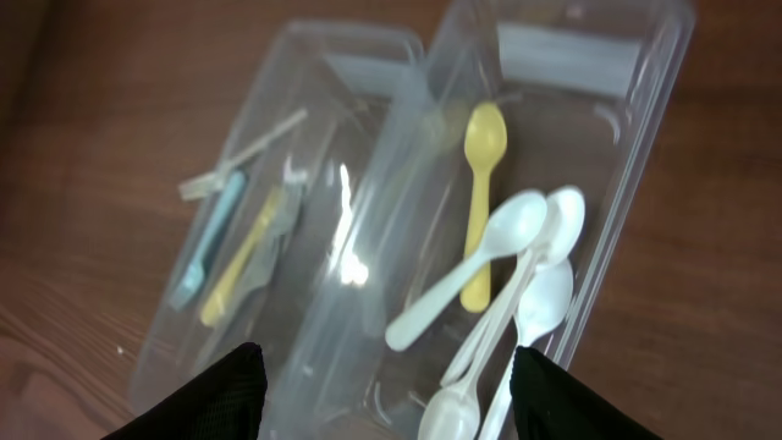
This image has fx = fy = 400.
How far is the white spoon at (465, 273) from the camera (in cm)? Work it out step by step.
Real size: about 16.1 cm
Opposite edges: (391, 348), (543, 196)
Apparent size = sqrt((543 - 391)^2 + (348 - 196)^2) = 215 px
Distance from the camera = focal length * real size / apparent size = 400 * 16.1 / 215 = 30.0 cm
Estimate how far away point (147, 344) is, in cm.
43.1
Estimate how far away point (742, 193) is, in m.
0.245
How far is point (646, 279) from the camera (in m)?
0.256
